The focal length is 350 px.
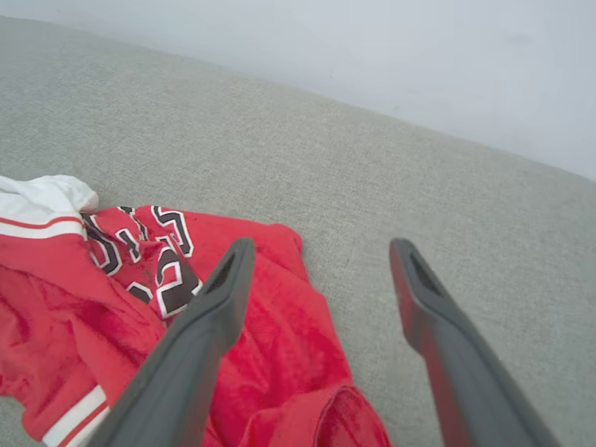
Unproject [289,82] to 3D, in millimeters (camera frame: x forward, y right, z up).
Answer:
(664, -16, 271)

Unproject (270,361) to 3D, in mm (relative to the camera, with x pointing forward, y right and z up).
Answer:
(216, -17, -86)

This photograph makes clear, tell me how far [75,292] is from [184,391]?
0.20 metres

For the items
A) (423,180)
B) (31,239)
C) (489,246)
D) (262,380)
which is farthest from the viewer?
(423,180)

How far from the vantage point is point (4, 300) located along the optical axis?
24.7cm

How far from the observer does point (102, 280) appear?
0.743 ft

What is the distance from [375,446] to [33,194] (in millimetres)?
295

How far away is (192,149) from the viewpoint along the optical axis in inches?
13.80

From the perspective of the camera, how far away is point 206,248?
0.810 feet

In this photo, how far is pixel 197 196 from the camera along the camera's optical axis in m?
0.31

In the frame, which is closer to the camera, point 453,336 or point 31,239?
point 453,336

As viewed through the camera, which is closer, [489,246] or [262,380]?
[262,380]

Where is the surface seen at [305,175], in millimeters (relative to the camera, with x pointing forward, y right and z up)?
(336, 7, 47)

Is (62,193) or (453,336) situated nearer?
(453,336)

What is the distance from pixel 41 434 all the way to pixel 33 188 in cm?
17.4

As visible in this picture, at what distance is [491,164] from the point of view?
0.38 metres

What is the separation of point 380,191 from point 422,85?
1.102 ft

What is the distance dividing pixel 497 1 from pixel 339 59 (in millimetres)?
250

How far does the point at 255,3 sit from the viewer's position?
58.7 cm

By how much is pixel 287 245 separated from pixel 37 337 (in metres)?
0.18

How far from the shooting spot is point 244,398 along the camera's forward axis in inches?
7.96

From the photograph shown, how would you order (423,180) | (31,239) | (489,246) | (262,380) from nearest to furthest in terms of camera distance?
1. (262,380)
2. (31,239)
3. (489,246)
4. (423,180)

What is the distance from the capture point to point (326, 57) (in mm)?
601
